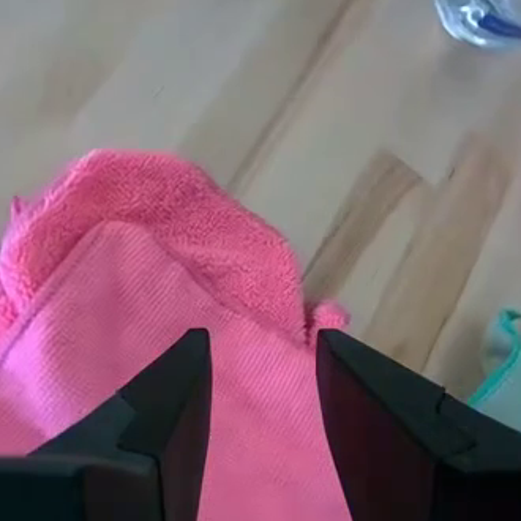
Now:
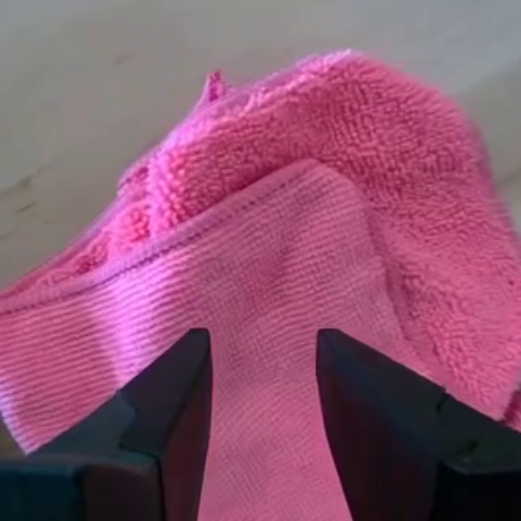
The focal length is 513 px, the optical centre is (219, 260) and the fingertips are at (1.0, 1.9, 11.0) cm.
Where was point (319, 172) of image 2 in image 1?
[111, 226]
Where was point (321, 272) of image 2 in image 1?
[145, 285]
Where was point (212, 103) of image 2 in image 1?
[20, 213]
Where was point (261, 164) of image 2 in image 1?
[72, 236]
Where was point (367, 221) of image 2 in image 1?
[157, 242]
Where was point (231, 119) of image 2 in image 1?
[39, 215]
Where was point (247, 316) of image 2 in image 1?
[112, 334]
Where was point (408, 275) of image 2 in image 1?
[201, 265]
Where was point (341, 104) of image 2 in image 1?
[105, 182]
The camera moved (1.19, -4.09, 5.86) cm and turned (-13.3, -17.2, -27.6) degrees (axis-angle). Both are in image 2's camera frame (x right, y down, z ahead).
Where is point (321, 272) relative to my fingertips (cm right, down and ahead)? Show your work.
Same point in image 1: (145, 285)
Lens distortion: small
Without the rotation = (145, 285) rotated by (13.3, 17.2, 27.6) degrees = (321, 168)
Parallax in y = 168 − 272 = -104 px
Pixels from centre = 168 − 260 = -92 px
Depth = (focal length × move down − pixels from centre × move ahead) / parallax = (513 × (-4.09) − (-92) × 5.86) / (-104) = (-2098.17 − (-539.12)) / (-104) = -1559.05 / (-104) = 15.0 cm
Right of the camera = (x − centre x) × depth / focal length = (321 − 219) × 15.0 / 513 = 3.0 cm
Down from the camera = (y − centre y) × depth / focal length = (272 − 260) × 15.0 / 513 = 0.4 cm
Offset = (right, down, depth) − fingertips = (3.0, 0.4, 15.0) − (1.0, 1.9, 11.0) = (2.0, -1.5, 4.0) cm
Is that point where the fingertips would close? no
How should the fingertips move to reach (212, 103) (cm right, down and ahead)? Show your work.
Same point in image 1: (20, 213)
Lens distortion: small
Without the rotation = (20, 213) rotated by (13.3, 17.2, 27.6) degrees = (243, 45)
Parallax in y = 45 − 103 = -58 px
Pixels from centre = 45 − 260 = -215 px
Depth = (focal length × move down − pixels from centre × move ahead) / parallax = (513 × (-4.09) − (-215) × 5.86) / (-58) = (-2098.17 − (-1259.9)) / (-58) = -838.27 / (-58) = 14.5 cm
Right of the camera = (x − centre x) × depth / focal length = (212 − 219) × 14.5 / 513 = -0.2 cm
Down from the camera = (y − centre y) × depth / focal length = (103 − 260) × 14.5 / 513 = -4.4 cm
Offset = (right, down, depth) − fingertips = (-0.2, -4.4, 14.5) − (1.0, 1.9, 11.0) = (-1.2, -6.3, 3.5) cm
Is that point where the fingertips would close? no
